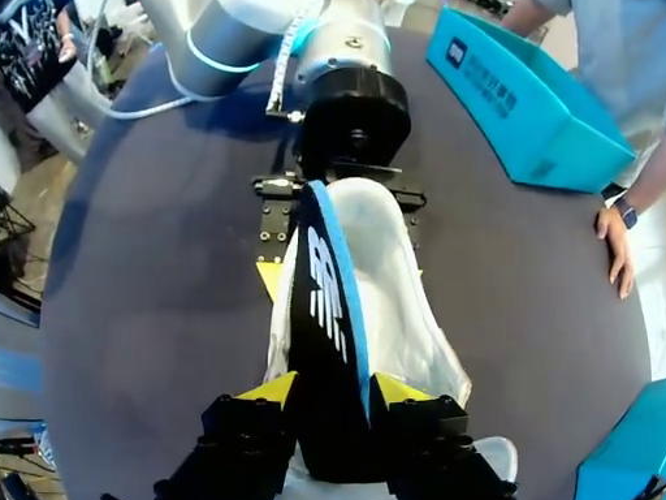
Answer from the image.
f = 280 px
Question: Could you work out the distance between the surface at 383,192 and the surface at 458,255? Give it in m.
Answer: I get 0.165 meters.

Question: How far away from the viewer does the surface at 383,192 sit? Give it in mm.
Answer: That's 133 millimeters.

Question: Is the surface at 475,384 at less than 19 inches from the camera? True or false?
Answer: True.

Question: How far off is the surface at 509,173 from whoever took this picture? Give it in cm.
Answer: Estimated at 32.0 centimeters.

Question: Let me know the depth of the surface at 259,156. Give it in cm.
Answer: It's roughly 29.0 centimeters from the lens.

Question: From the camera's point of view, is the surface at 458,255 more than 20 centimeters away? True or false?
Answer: True.

